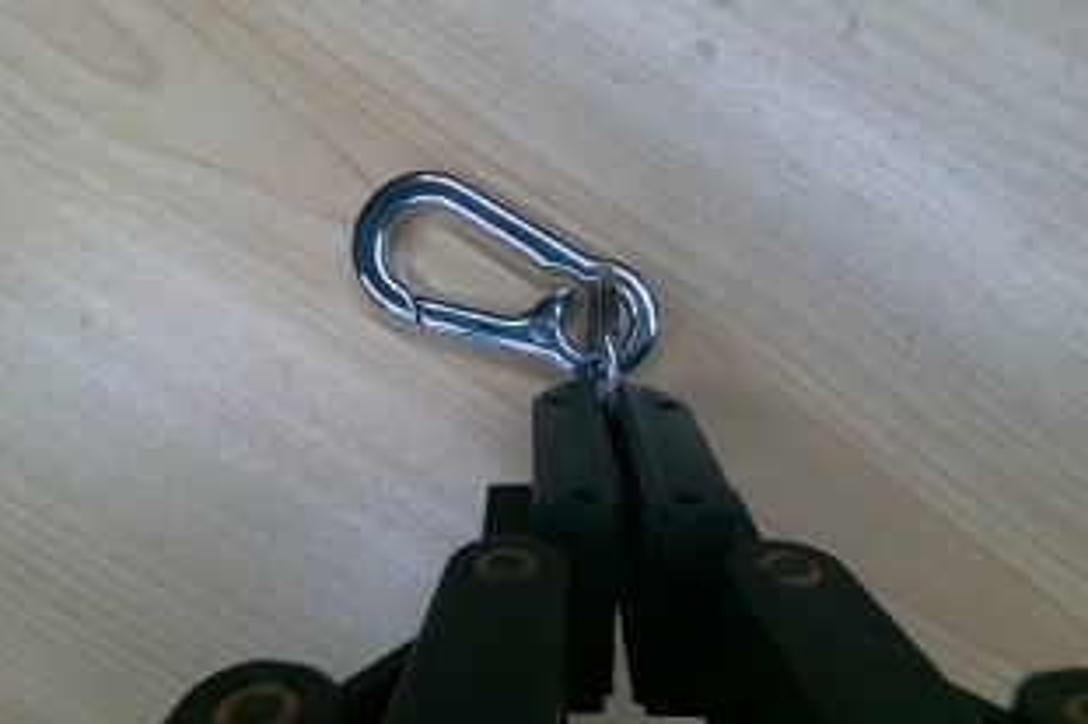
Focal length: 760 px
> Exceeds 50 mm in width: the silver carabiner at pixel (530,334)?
No.
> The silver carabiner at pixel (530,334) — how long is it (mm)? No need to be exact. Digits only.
49
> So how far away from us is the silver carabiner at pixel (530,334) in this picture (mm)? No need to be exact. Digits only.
119
